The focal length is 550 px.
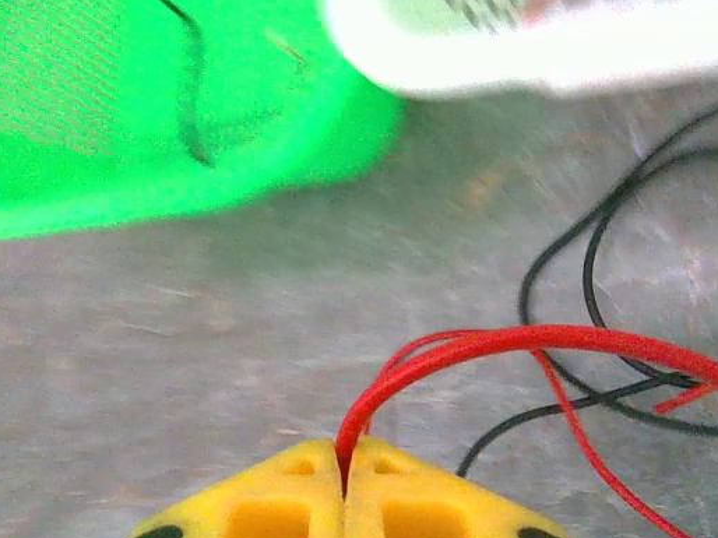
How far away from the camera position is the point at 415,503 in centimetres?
7.1

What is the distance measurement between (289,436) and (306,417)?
0.046 feet

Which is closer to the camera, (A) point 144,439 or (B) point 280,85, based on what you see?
(B) point 280,85

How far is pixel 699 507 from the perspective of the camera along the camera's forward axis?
18.4cm

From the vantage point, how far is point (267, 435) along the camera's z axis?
0.28 metres

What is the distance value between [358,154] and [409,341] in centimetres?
8.5

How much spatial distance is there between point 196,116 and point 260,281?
112 millimetres

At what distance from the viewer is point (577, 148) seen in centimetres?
21.8

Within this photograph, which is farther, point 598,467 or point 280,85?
point 280,85

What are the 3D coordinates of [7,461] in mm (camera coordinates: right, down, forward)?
(-251, 138, 384)

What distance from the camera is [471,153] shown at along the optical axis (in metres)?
0.24

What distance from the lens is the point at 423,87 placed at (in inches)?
5.44

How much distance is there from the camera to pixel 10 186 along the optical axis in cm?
28.8

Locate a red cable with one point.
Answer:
(525,334)

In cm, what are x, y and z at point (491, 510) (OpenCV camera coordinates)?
(1.6, 3.0, 6.8)

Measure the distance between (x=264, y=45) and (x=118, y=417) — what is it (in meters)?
0.24

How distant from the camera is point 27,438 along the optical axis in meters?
0.38

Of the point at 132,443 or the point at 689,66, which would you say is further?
the point at 132,443
